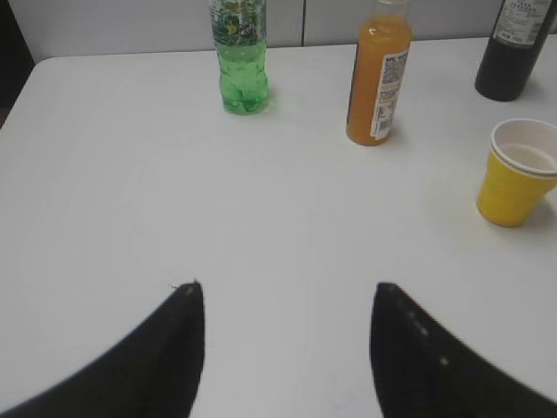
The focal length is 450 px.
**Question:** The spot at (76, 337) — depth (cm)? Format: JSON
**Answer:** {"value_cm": 35.6}

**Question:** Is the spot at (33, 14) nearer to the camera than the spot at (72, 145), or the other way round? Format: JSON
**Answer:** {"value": "spot at (72, 145)"}

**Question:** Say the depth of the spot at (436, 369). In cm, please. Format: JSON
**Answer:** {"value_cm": 7.9}

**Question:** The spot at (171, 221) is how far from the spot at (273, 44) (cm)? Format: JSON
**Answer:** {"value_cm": 35.0}

